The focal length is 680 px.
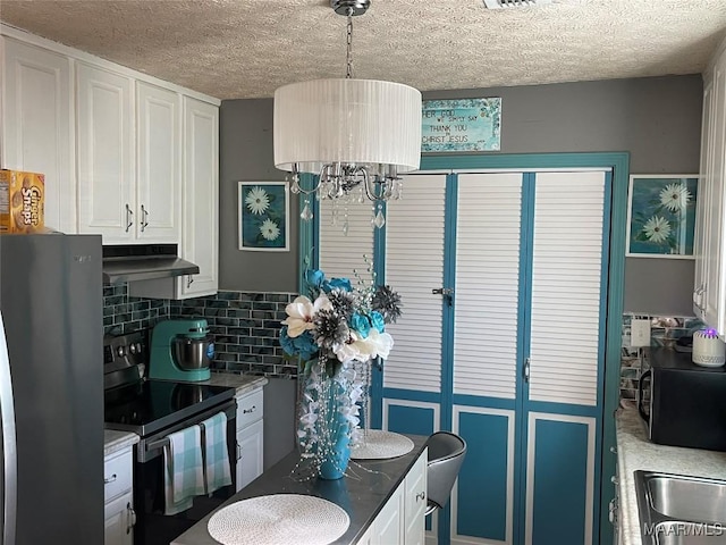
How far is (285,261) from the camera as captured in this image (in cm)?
382

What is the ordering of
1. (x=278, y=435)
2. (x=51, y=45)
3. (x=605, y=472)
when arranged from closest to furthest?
(x=51, y=45), (x=605, y=472), (x=278, y=435)

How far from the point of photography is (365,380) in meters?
2.24

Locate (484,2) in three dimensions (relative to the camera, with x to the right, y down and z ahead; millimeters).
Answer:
(381, -841, 2119)

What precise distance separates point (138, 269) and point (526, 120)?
1968 mm

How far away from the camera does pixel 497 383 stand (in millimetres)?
3443

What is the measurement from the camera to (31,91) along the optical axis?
2533 mm

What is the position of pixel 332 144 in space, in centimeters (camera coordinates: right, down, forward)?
(-8, -35, 185)

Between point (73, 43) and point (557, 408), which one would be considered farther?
point (557, 408)

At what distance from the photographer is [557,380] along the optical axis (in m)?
3.34

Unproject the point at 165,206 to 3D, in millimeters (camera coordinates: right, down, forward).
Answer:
(-983, -329, 3369)

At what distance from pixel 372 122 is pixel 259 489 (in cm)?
116

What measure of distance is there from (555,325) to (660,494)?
115cm

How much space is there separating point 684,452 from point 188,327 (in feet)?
7.83

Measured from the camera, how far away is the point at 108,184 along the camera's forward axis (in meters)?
2.97

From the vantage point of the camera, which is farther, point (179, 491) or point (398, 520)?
point (179, 491)

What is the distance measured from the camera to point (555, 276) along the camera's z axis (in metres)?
3.33

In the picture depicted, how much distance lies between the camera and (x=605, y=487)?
129 inches

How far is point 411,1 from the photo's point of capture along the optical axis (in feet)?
6.93

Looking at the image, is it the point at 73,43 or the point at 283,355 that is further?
the point at 283,355

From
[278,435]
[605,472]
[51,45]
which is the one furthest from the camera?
[278,435]

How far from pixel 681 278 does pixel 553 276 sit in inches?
22.6

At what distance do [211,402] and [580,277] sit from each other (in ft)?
6.19
